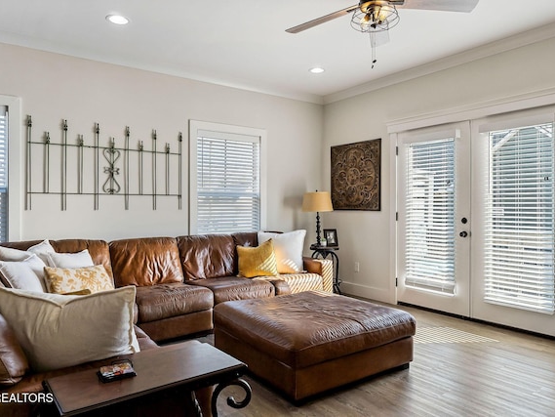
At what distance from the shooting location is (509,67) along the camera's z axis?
12.7 ft

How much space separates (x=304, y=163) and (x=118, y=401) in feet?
15.6

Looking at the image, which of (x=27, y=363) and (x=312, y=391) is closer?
(x=27, y=363)

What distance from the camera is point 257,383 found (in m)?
2.75

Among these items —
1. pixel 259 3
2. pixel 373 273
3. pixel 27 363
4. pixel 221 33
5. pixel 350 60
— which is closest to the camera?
pixel 27 363

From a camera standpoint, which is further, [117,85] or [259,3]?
[117,85]

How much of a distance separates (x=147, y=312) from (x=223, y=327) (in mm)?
740

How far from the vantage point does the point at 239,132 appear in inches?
201

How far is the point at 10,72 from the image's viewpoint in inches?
145

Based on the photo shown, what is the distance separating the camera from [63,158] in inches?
156

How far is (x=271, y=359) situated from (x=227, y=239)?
87.6 inches

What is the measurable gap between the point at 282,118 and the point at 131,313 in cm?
429

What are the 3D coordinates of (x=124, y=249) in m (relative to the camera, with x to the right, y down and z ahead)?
(-1.47, 0.39, 3.95)

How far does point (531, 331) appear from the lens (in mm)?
3755

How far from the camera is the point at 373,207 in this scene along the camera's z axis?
5.19 metres

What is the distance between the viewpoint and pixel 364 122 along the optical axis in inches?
209

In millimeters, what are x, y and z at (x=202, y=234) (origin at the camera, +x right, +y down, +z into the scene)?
(-868, 304, 4753)

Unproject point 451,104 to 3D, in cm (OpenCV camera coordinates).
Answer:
(183, -109, 434)

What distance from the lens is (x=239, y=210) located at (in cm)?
518

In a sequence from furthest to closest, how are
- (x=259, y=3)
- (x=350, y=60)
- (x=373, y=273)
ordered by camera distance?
1. (x=373, y=273)
2. (x=350, y=60)
3. (x=259, y=3)

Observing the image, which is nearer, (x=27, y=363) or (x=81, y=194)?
(x=27, y=363)

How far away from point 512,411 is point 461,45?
3185 mm

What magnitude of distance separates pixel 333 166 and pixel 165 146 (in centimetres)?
235
